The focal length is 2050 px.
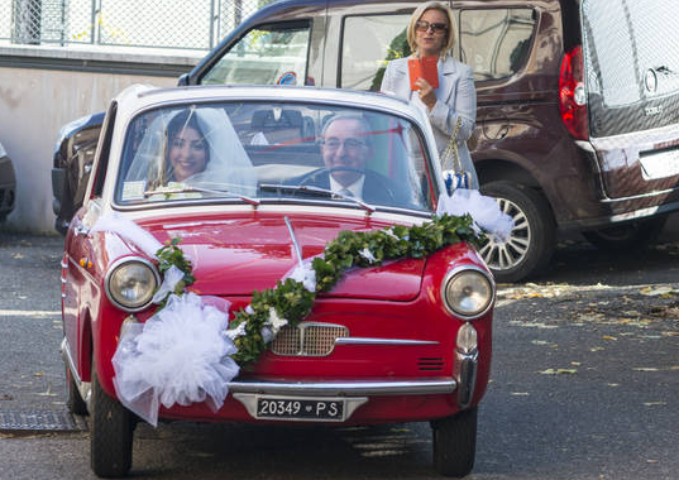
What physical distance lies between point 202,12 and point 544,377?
12080 mm

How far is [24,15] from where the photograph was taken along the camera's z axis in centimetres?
2351

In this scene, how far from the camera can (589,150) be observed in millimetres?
16078

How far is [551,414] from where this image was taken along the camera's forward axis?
1023 centimetres

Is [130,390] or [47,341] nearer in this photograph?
[130,390]

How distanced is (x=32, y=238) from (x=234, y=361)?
15.0 meters

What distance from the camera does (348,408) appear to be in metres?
7.61

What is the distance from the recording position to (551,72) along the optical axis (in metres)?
16.0

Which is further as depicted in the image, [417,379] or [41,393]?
[41,393]

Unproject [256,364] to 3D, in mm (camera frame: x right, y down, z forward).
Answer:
(-309, 462, 7595)

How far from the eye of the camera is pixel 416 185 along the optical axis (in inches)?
364

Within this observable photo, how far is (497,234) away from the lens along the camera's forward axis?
29.3 ft

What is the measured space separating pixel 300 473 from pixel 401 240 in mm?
1082

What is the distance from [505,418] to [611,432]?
2.09 ft

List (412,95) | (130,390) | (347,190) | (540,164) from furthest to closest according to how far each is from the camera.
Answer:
(540,164) → (412,95) → (347,190) → (130,390)

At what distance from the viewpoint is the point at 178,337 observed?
24.2ft

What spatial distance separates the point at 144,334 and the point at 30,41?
16.3 meters

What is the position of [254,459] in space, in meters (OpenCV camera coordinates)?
(-0.36, 0.94, 8.76)

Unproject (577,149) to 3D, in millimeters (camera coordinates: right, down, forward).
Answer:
(1870, -711, 16090)

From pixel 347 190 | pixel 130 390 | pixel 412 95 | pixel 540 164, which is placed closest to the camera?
pixel 130 390

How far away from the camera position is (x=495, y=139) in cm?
1649

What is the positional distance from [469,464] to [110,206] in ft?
6.44

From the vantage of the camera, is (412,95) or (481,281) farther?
(412,95)
